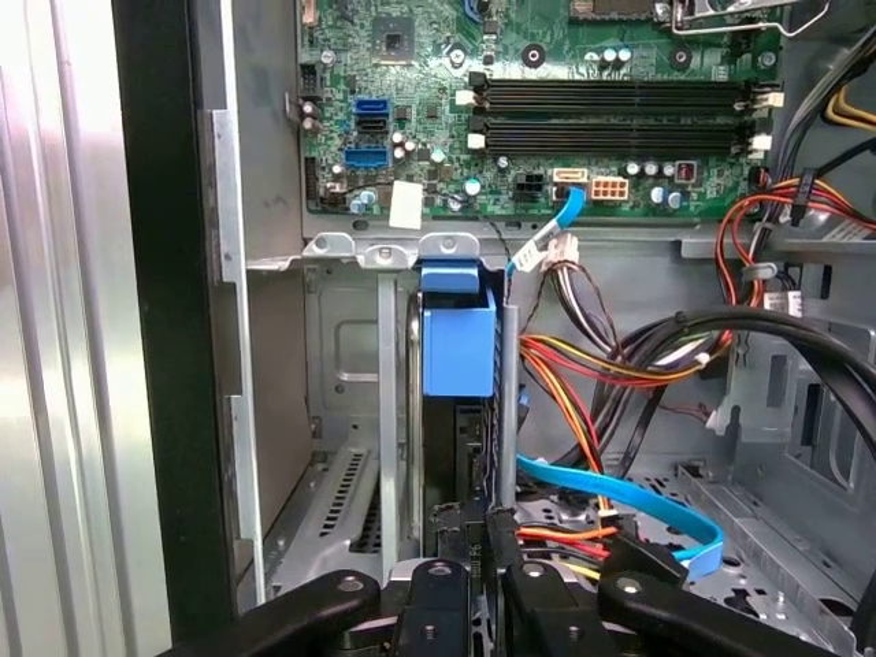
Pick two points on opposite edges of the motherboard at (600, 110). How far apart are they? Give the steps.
Real size ≈ 24.1 cm
Opposite edges: (297, 105), (771, 113)
Size in the image = √((771 − 297)² + (113 − 105)²) = 474 px
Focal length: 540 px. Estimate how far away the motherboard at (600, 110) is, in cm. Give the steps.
Distance = focal length × real size / size in the image = 540 × 24.1 / 474 = 27.5 cm
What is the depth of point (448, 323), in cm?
15.9
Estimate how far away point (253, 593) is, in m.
0.166
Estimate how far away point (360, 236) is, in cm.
30.1
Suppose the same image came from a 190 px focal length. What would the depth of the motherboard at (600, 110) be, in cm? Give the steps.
Distance = focal length × real size / size in the image = 190 × 24.1 / 474 = 9.7 cm
